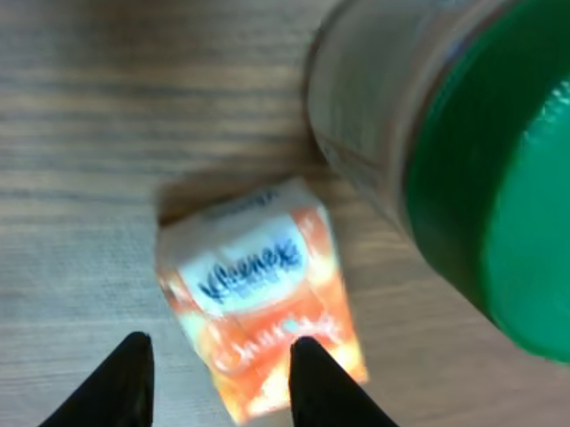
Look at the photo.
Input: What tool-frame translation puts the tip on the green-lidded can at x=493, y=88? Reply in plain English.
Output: Move the gripper 4.0 cm to the right, 5.7 cm up and 0.4 cm back.
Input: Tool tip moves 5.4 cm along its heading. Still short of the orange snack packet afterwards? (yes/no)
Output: No.
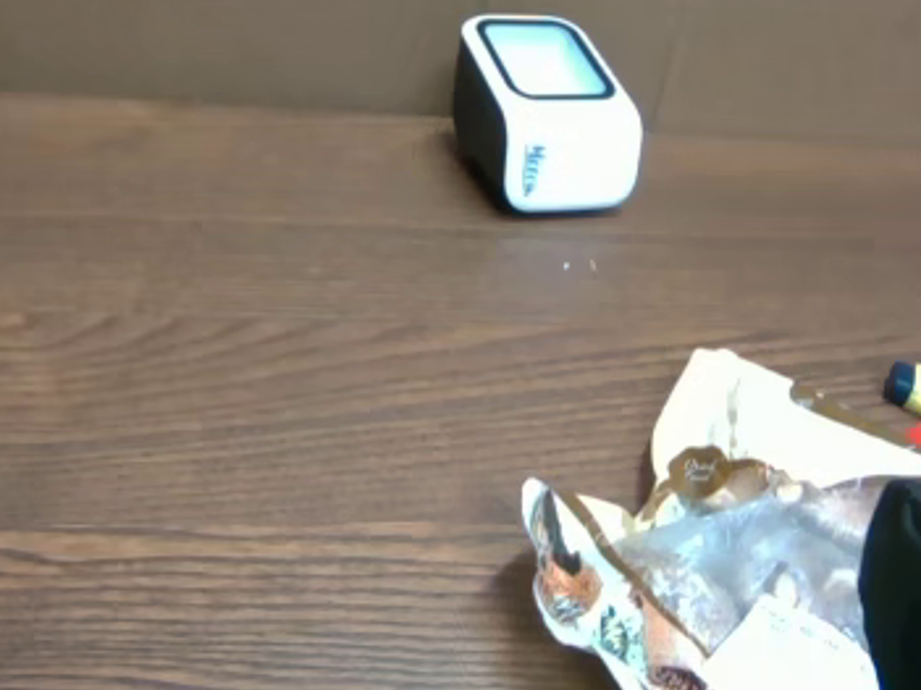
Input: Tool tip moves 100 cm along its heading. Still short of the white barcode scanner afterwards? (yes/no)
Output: No.
